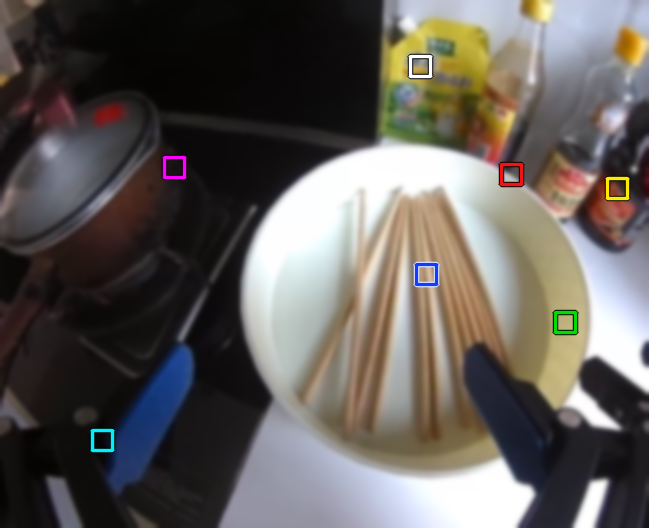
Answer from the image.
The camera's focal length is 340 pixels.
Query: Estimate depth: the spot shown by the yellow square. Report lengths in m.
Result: 0.281 metres.
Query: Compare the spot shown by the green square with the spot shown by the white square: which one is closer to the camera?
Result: The spot shown by the green square.
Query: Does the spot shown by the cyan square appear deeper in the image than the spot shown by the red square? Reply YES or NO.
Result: NO.
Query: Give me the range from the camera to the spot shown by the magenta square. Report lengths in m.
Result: 0.302 metres.
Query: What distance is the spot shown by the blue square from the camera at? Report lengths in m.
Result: 0.307 metres.
